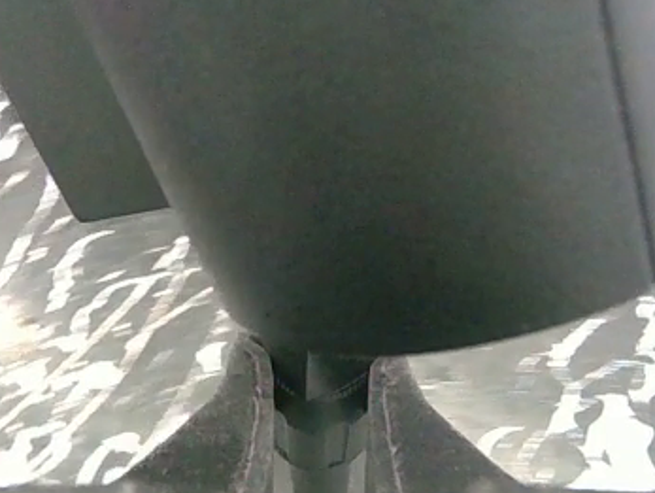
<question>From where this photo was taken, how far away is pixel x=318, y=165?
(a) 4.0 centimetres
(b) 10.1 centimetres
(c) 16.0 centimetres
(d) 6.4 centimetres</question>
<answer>d</answer>
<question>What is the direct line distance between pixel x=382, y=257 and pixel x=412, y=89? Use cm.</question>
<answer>1.5 centimetres</answer>
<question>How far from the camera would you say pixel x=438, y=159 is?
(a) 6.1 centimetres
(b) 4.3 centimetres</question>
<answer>a</answer>
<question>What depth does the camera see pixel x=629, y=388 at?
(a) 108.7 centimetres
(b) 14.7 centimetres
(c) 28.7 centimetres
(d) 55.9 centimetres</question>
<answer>c</answer>
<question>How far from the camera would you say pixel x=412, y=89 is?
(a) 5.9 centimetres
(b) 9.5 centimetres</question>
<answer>a</answer>
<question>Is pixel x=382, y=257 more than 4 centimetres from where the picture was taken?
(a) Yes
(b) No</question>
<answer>a</answer>
